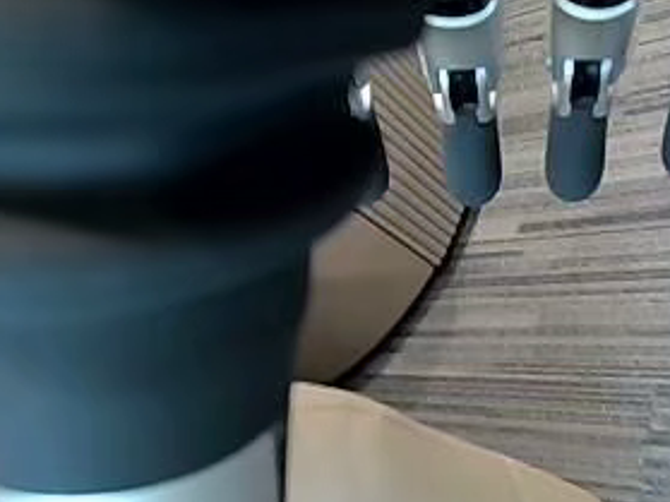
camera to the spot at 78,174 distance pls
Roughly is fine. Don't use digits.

two inches

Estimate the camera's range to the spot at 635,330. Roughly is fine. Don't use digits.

twenty-seven inches

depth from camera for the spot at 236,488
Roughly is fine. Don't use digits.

three inches

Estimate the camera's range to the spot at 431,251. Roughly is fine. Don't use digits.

thirty-four inches

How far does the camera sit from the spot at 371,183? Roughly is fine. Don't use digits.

three inches

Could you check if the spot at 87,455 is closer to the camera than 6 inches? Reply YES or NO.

YES

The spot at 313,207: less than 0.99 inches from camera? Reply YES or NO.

NO

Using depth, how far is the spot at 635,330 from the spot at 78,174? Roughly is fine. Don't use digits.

twenty-eight inches

